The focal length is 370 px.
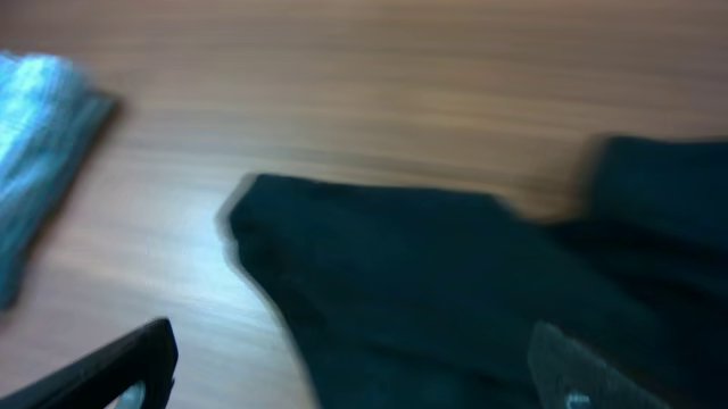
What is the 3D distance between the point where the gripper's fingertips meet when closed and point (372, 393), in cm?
18.7

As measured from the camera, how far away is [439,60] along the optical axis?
36.9cm

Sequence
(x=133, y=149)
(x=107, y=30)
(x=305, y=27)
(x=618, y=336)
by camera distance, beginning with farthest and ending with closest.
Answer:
(x=107, y=30) → (x=305, y=27) → (x=133, y=149) → (x=618, y=336)

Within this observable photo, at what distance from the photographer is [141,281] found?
322mm

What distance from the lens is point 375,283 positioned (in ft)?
0.906

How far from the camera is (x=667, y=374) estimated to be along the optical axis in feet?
0.740

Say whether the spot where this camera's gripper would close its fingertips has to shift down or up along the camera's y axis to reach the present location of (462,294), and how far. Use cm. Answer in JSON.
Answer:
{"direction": "down", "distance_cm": 2.9}

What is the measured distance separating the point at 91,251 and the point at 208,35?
10.85 inches

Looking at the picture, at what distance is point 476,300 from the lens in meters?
0.256

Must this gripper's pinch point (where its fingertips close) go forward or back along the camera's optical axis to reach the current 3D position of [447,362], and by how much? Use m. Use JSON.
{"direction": "forward", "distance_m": 0.156}

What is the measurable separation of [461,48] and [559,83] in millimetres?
100

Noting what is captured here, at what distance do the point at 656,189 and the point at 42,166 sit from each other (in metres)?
0.532

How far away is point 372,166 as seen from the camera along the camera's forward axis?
333 mm

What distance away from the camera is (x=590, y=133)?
312mm

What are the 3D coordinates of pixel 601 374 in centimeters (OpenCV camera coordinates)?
(4.5, 3.2, 6.9)

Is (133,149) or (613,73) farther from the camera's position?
(133,149)

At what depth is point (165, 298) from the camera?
31.2 centimetres

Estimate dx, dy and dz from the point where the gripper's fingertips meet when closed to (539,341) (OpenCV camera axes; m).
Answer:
(0.045, 0.000, -0.002)

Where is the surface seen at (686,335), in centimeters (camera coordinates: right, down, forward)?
(20.8, 8.4, 23.3)

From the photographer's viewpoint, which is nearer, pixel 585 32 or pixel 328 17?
pixel 585 32

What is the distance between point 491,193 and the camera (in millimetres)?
303

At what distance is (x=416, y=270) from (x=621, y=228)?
14.9 centimetres

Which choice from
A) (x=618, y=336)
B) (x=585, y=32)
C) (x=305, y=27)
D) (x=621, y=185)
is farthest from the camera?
(x=305, y=27)

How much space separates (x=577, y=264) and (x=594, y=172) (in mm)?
83

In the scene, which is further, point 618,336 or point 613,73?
point 613,73

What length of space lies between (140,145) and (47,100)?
0.091 meters

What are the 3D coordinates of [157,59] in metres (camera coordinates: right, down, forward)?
(-0.244, -0.173, 0.439)
